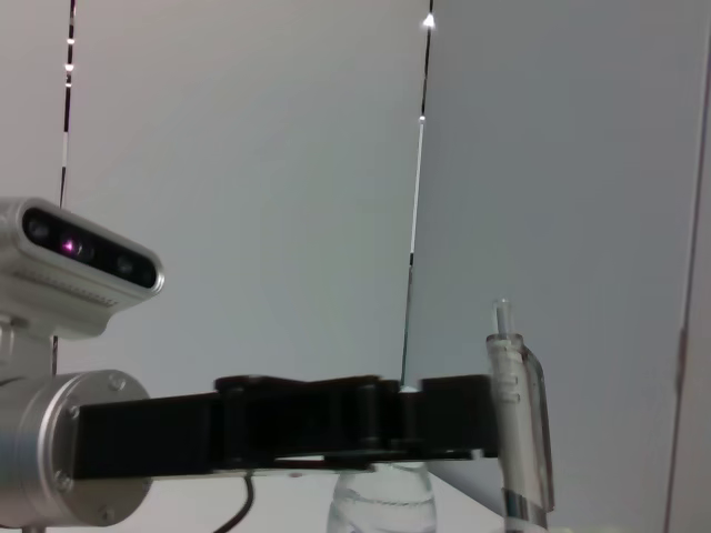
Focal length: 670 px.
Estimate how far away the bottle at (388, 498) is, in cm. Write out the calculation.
True span ≈ 5.4 cm
Endpoints: (333, 498), (433, 498)
Apparent span = 433 - 333 = 100 px
Depth = focal length · true span / apparent span = 670 · 5.4 / 100 = 36.2 cm
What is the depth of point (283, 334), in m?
0.783
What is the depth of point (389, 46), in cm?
79.8
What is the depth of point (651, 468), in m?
0.512
